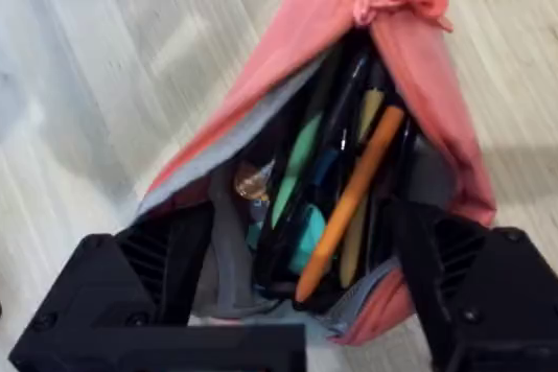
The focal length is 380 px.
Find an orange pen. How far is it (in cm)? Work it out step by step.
Position in the image: (393, 116)
Edges: (299, 301), (397, 106)
Size in pixels = √((397 - 299)² + (301 - 106)²) = 218 px
Physical size ≈ 11.5 cm
Distance from the camera = focal length × physical size / size in pixels = 380 × 11.5 / 218 = 20.0 cm
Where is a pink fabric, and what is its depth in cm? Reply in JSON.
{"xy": [311, 22], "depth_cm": 16.0}
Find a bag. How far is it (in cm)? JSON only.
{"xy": [374, 299], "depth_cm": 16.7}
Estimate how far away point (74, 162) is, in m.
0.284
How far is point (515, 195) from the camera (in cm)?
22.2
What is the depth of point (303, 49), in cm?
15.5
